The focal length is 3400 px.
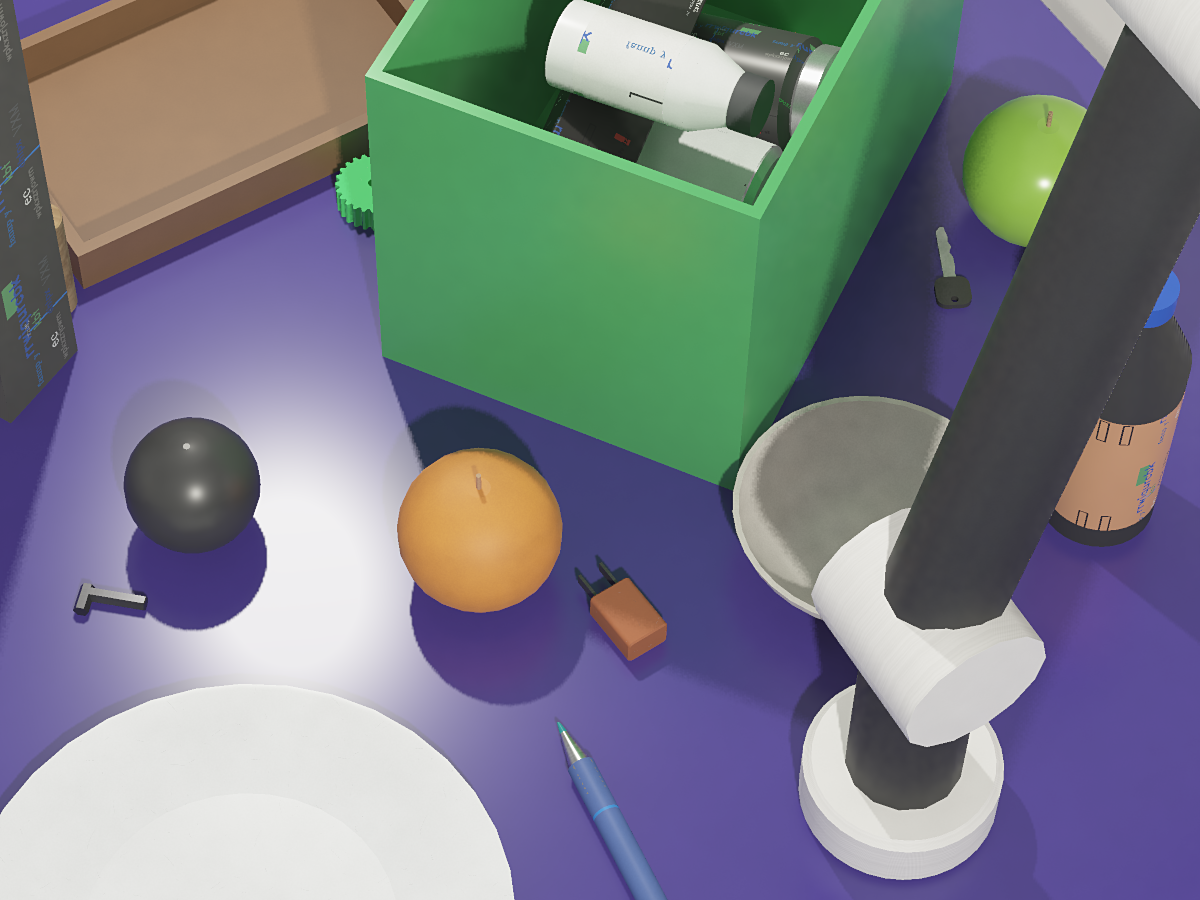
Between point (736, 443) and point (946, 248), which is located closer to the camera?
point (736, 443)

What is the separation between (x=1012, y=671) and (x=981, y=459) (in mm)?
137

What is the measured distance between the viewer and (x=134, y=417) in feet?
5.709

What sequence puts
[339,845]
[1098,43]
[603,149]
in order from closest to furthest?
[339,845] < [603,149] < [1098,43]

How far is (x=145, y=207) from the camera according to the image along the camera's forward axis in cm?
181.4

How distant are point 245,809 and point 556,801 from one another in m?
0.147

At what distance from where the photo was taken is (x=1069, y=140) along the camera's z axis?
176.0 cm

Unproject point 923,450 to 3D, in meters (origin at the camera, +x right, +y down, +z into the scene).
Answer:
(0.163, 0.000, 1.712)

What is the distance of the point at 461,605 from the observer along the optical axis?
1.643m

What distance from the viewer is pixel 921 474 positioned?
1.713 m

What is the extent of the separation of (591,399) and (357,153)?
22.1 centimetres

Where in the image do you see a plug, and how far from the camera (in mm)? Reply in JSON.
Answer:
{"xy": [625, 615], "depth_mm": 1658}

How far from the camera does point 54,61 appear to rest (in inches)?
73.44

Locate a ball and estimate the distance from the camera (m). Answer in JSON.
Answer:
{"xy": [192, 485], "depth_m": 1.643}

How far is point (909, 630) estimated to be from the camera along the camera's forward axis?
146.0 centimetres

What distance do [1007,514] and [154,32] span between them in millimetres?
690

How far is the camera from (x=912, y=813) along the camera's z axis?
62.06 inches

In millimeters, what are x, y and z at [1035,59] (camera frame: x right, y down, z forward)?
(242, -217, 1888)

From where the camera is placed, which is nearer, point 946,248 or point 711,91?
point 711,91
